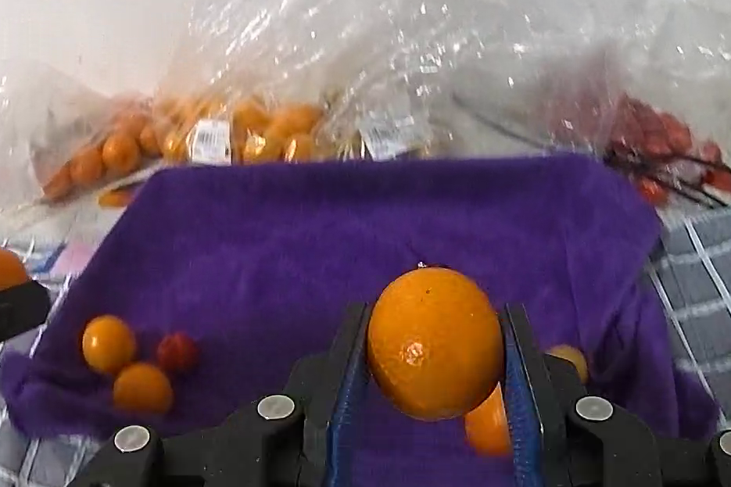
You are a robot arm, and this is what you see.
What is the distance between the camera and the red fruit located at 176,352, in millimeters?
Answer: 219 mm
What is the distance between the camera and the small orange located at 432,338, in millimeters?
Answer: 97 mm
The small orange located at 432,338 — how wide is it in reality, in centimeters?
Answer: 3.0 cm
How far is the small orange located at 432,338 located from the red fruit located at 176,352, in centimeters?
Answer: 19.0 cm
